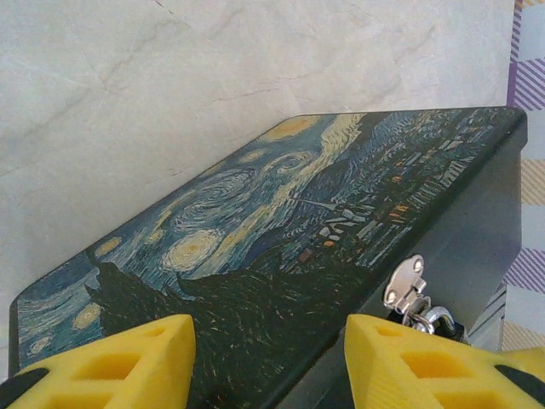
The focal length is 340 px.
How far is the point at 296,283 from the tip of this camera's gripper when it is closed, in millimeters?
27

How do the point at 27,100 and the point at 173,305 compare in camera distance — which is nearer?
the point at 173,305

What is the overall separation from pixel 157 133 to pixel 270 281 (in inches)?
6.12

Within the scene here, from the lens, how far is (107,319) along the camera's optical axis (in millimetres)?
142

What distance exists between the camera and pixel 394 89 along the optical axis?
1.252 ft

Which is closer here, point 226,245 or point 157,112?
point 226,245

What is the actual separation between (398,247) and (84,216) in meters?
0.19

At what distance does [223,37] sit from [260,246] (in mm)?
182

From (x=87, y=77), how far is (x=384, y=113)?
7.31 inches

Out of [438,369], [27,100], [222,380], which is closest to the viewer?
[438,369]

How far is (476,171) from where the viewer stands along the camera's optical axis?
0.13m

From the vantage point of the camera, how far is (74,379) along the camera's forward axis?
0.198 feet

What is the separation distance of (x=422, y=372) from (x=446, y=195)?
7.7 centimetres

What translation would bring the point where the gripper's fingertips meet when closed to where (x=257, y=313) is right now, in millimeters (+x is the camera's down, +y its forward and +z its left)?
(1, 19, 4)

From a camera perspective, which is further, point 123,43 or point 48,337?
point 123,43

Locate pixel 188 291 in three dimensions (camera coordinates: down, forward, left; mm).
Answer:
(35, 137, 32)

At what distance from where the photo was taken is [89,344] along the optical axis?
0.07m

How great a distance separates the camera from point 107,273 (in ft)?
0.58

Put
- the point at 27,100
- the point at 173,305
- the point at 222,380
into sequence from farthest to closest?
the point at 27,100 → the point at 173,305 → the point at 222,380

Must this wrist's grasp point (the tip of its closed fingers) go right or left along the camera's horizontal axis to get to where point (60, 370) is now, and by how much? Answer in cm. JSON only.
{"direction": "left", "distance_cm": 4.0}

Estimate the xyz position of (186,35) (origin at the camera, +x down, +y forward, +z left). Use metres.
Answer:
(-0.120, 0.234, 0.057)

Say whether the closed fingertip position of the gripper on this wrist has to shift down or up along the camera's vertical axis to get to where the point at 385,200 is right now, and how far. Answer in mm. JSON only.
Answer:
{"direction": "up", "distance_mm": 37}

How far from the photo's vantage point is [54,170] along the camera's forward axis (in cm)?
19.9

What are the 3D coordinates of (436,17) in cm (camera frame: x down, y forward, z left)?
(-23.4, 41.1, -21.0)

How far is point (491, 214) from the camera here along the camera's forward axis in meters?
0.15

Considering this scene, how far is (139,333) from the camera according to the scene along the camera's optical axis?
7.7 cm

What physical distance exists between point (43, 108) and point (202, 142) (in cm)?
10.2
